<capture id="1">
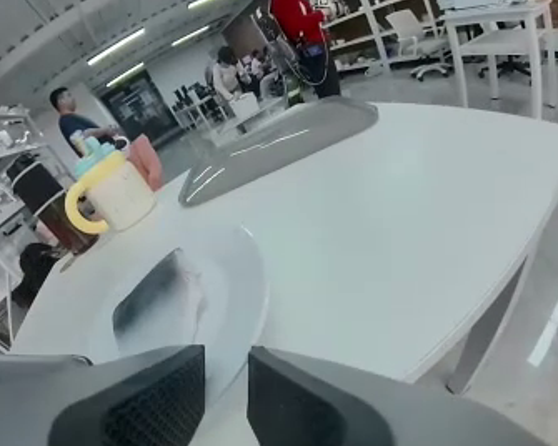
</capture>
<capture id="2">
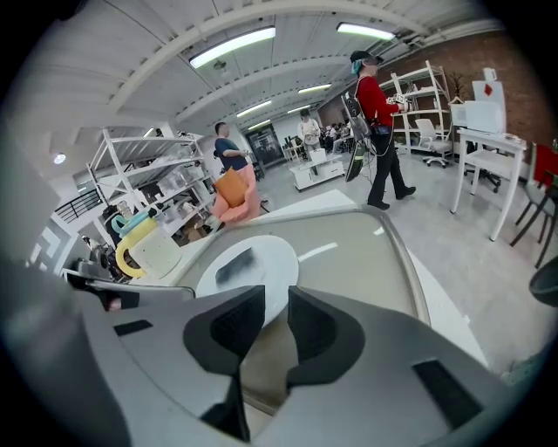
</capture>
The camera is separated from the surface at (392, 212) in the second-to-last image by 8.5 inches.
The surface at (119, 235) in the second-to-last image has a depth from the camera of 17.3 inches.
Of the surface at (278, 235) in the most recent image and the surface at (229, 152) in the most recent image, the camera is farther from the surface at (229, 152) in the most recent image.
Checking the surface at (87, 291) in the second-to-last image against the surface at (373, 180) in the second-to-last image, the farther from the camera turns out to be the surface at (87, 291) in the second-to-last image.
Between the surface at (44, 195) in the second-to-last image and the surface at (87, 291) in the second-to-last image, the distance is 10.1 inches.
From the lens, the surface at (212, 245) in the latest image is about 11.4 inches away.
